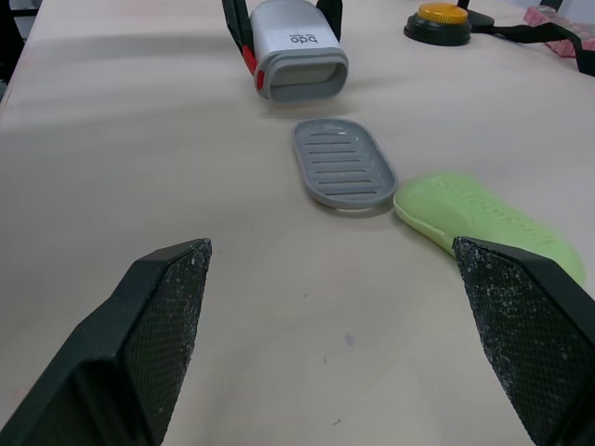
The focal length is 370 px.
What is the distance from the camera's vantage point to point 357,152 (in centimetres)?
23.3

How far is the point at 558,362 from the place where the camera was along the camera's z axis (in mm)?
63

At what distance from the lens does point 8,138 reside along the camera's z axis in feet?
0.76

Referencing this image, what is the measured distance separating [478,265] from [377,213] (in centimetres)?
10.9

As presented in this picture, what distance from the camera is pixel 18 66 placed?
0.32 m

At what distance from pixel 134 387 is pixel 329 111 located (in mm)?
254

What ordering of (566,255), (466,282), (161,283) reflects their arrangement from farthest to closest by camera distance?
1. (566,255)
2. (466,282)
3. (161,283)

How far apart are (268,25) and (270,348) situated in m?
0.23

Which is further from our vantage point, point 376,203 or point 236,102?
point 236,102

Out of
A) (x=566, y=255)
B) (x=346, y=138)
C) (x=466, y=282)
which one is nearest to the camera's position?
(x=466, y=282)

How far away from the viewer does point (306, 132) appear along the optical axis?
247mm

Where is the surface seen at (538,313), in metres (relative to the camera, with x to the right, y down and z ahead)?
(0.046, 0.017, 0.069)

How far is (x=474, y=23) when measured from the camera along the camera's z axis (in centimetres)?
46.9

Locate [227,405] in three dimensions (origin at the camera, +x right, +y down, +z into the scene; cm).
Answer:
(-2.2, 5.6, 11.1)

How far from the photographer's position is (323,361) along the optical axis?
132 millimetres

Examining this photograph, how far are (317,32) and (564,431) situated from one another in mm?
267

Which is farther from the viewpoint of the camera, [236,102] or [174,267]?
[236,102]

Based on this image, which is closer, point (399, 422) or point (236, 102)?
point (399, 422)

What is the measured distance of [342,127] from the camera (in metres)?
0.25

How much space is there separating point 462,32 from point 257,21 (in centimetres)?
28.4

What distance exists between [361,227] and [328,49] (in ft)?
0.47

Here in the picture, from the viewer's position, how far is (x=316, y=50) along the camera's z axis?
0.25 meters

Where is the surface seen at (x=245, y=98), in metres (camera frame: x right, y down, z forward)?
(-0.043, -0.101, 0.292)
